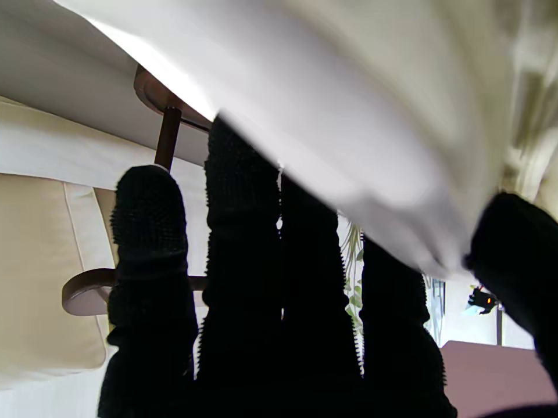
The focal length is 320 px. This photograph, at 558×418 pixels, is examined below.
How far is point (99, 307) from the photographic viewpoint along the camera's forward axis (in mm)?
254

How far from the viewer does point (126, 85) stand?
26.6 cm

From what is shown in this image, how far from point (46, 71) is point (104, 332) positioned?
0.297 m

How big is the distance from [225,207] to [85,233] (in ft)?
1.288

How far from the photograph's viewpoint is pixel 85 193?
423mm

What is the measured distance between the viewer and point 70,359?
362mm

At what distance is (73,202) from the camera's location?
409 mm

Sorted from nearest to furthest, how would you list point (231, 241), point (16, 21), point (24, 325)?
point (231, 241), point (16, 21), point (24, 325)

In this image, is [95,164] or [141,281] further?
[95,164]

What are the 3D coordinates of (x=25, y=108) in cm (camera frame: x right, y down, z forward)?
(-27.3, -10.9, 34.5)

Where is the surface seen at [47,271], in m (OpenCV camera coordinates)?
(-0.263, 0.071, 0.366)

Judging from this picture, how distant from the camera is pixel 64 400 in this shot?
361 mm

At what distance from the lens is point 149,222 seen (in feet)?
0.309

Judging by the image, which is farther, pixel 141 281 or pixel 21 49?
pixel 21 49

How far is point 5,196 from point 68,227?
7.0 centimetres

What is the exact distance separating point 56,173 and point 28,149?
1.48 inches

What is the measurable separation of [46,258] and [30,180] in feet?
0.310

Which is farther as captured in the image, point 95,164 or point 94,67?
point 95,164

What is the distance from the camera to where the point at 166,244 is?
0.314 feet

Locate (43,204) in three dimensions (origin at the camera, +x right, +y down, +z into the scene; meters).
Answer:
(-0.279, -0.006, 0.383)

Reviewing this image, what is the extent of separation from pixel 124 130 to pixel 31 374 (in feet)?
0.906

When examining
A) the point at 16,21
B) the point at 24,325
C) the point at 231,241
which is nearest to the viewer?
the point at 231,241

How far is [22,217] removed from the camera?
364mm
